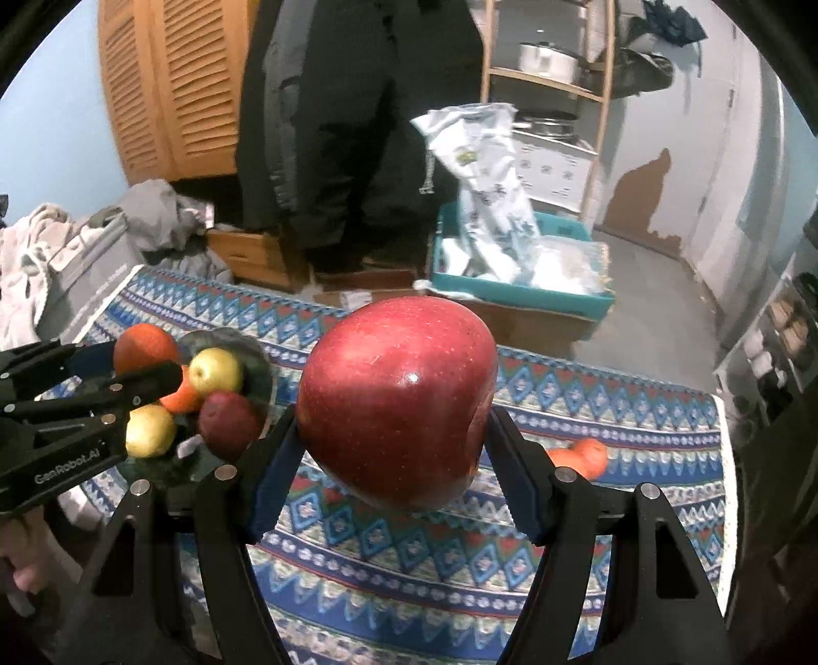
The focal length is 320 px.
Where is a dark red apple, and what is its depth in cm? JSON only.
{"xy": [396, 389], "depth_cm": 8.2}
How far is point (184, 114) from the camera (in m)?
0.57
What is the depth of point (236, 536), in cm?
5.3
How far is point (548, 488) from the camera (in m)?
0.07
